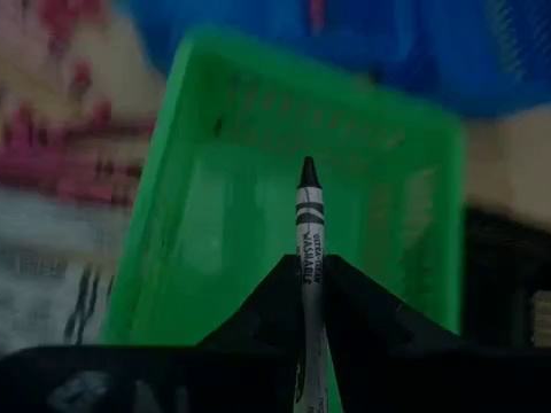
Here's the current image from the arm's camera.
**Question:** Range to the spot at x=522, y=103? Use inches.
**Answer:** The spot at x=522, y=103 sits 7.2 inches from the camera.

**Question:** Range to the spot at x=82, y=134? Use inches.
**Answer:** The spot at x=82, y=134 sits 6.1 inches from the camera.

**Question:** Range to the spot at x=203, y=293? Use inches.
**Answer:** The spot at x=203, y=293 sits 6.1 inches from the camera.

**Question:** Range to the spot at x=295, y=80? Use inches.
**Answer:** The spot at x=295, y=80 sits 5.3 inches from the camera.

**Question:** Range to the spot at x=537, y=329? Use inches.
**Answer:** The spot at x=537, y=329 sits 7.8 inches from the camera.

